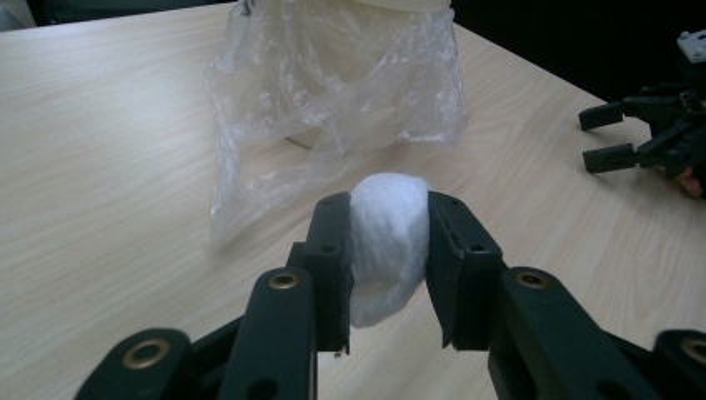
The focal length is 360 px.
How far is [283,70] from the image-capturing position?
0.230 meters

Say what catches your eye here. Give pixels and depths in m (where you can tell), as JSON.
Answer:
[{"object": "white cotton ball", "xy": [387, 242], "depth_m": 0.093}, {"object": "clear plastic bag", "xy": [333, 92]}]

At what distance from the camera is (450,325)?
8.2cm

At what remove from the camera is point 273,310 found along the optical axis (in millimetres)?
62

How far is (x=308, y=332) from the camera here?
2.25 inches

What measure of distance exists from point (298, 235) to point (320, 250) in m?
0.165

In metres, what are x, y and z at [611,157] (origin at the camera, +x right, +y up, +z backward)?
(0.243, 0.040, -0.337)

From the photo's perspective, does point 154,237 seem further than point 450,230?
Yes

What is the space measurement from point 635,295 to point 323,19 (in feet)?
0.953

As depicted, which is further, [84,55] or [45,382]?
[84,55]

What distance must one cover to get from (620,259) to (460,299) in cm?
28.4

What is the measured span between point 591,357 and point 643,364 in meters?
0.020

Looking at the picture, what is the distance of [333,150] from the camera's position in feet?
0.766

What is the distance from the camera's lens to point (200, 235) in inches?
8.79

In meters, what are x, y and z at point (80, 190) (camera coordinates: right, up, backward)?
(-0.173, 0.006, -0.227)

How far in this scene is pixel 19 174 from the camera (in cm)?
22.6

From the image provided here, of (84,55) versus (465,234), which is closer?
(465,234)

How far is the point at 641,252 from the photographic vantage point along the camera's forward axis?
0.297 meters
